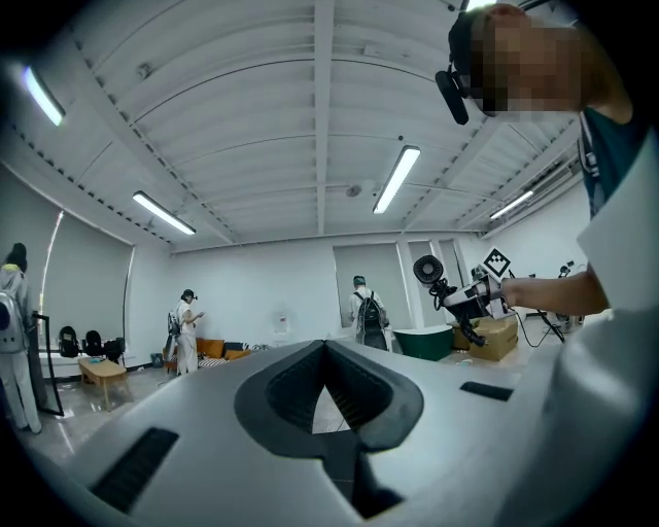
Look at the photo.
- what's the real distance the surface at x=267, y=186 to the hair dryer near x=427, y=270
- About 2.21 m
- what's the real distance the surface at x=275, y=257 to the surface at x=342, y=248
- About 1.44 m
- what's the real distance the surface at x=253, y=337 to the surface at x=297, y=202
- About 2.61 m
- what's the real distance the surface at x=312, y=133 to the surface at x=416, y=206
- About 2.37 m
